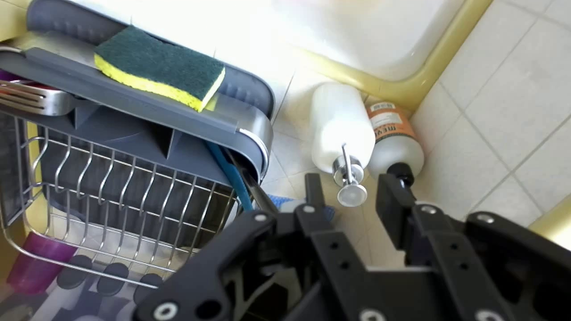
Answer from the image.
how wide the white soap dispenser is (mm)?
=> 70
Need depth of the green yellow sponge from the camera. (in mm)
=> 336
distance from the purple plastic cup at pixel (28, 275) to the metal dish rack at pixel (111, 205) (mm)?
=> 172
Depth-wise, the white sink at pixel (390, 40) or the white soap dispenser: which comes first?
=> white soap dispenser
